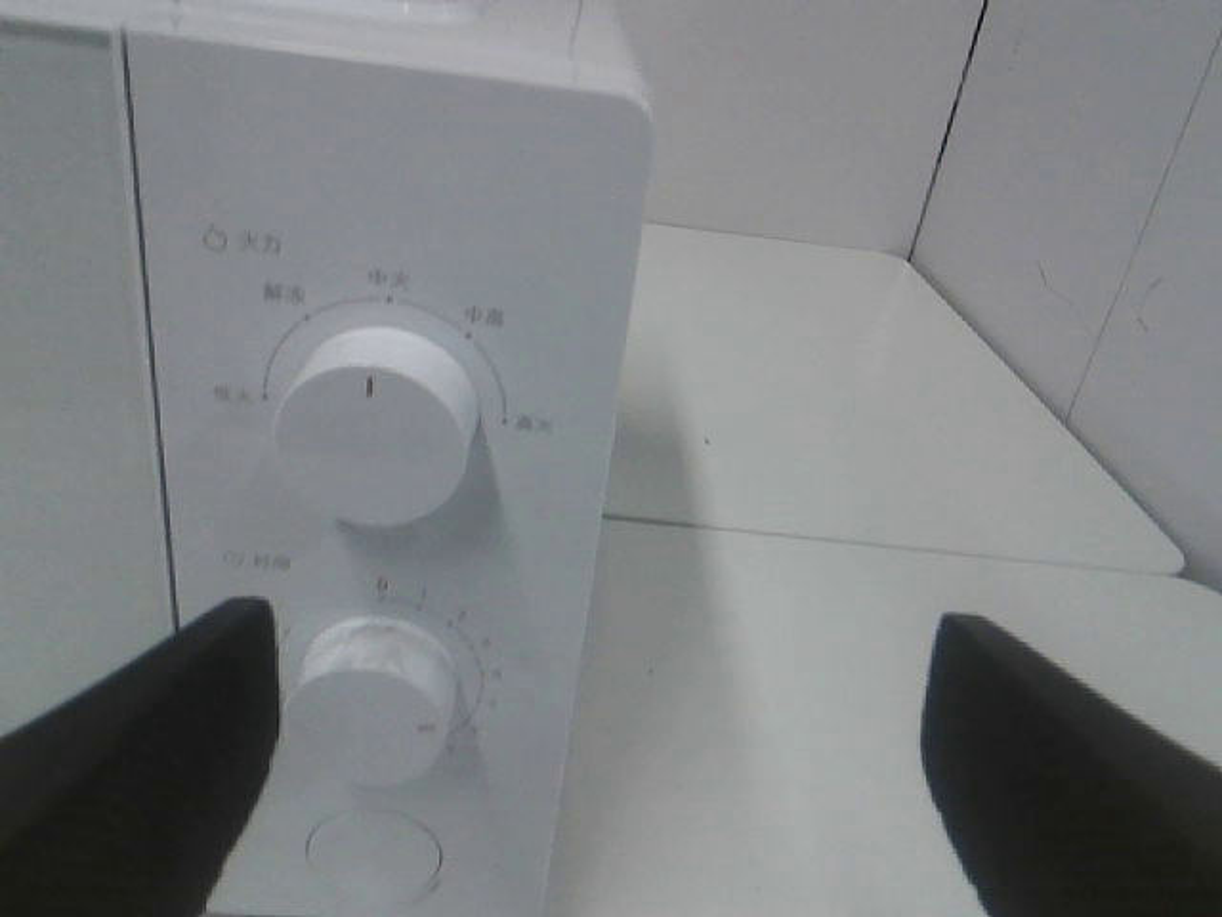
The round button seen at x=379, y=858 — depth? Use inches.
The round button seen at x=379, y=858 sits about 10 inches away.
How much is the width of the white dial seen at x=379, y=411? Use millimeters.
It measures about 35 millimeters.
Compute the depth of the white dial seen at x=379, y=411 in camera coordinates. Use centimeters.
Its depth is about 18 centimeters.
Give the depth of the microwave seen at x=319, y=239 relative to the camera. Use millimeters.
Close to 180 millimeters.
